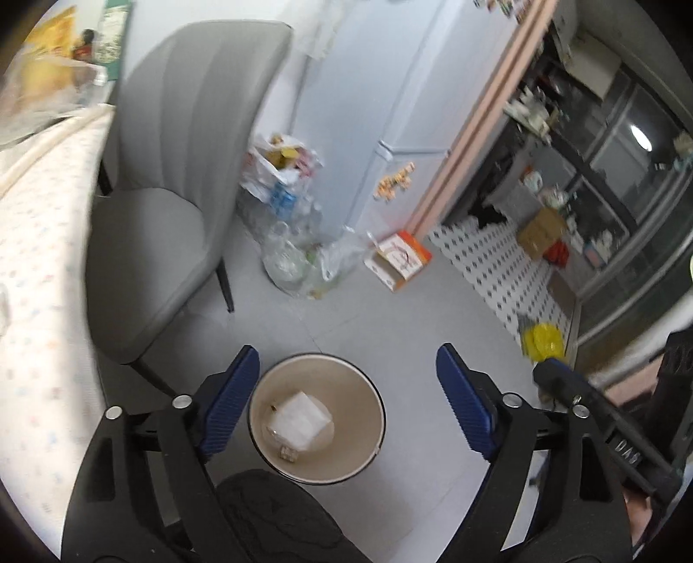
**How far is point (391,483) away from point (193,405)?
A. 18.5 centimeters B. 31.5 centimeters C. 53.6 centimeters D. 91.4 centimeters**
D

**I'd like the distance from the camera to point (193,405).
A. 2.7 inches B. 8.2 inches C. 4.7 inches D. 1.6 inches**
A

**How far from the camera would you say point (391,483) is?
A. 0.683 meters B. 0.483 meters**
A

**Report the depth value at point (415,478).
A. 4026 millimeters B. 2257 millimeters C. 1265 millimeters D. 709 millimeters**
D

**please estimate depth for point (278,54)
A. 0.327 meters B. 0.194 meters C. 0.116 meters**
A

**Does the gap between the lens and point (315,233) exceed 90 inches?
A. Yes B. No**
B

